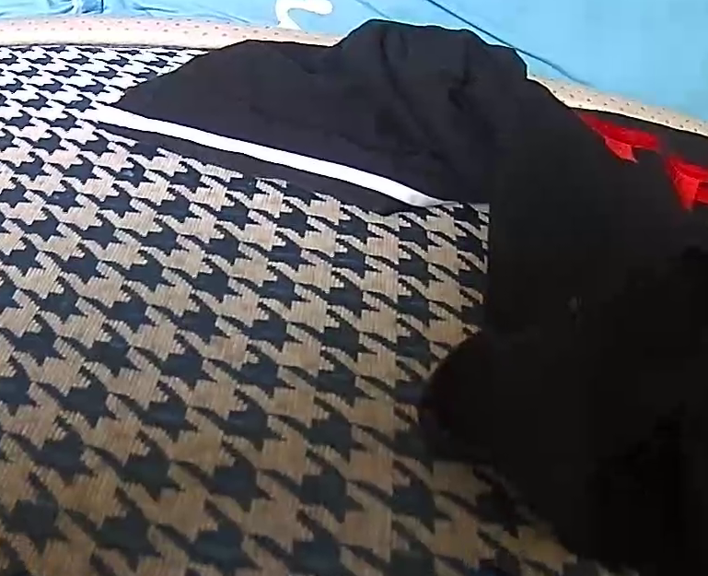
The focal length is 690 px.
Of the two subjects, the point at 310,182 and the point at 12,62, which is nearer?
the point at 310,182

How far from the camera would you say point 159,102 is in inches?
12.06

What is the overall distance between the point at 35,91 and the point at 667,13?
1.428ft

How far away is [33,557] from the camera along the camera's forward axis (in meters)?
0.142

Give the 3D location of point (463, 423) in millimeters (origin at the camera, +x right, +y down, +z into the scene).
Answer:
(32, 38, 192)

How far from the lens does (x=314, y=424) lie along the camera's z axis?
0.639 feet

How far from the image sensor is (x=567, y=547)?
0.563 ft

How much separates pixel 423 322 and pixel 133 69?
0.247 meters

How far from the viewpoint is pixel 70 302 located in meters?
0.220

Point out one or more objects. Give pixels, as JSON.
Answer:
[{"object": "black garment", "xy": [658, 353]}]

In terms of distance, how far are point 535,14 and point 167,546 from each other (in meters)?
0.434

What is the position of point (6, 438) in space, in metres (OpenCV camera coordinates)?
(-0.096, 0.039, 0.169)

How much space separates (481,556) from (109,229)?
0.183 meters

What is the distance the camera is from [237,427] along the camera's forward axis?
189 millimetres

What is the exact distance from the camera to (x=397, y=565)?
160 mm

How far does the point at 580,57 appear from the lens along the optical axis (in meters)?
0.463

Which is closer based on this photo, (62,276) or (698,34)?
(62,276)

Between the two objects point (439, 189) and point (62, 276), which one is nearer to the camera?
point (62, 276)
